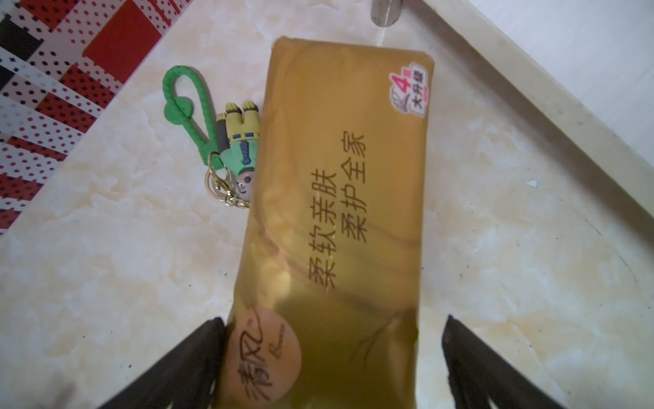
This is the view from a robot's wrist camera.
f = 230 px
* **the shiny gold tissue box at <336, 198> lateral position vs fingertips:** right 3 mm
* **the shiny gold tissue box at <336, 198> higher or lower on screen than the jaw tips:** higher
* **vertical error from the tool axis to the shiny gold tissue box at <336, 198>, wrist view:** up 49 mm
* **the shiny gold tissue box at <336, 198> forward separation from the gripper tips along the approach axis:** 17 mm
